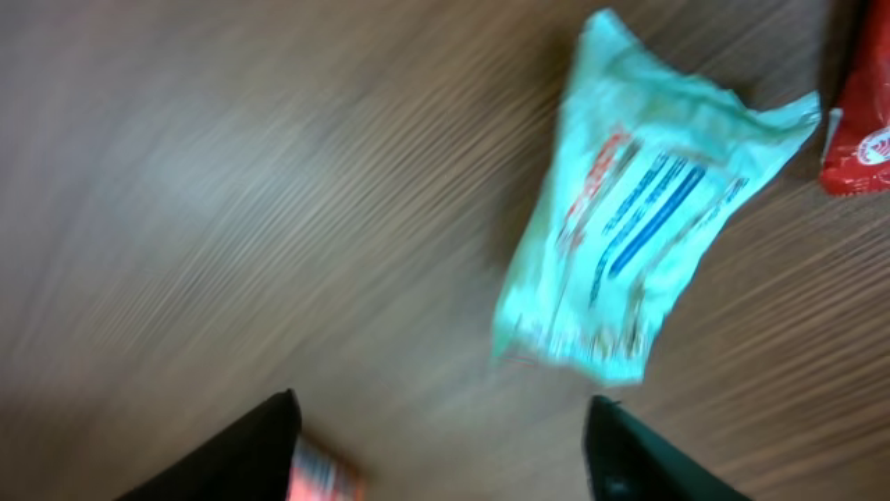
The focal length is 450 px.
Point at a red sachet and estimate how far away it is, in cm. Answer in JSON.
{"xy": [857, 148], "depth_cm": 14.8}
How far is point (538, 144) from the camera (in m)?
0.17
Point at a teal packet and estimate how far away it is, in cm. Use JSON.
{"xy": [669, 153], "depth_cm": 13.5}
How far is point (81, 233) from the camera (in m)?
0.21
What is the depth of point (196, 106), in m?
0.17
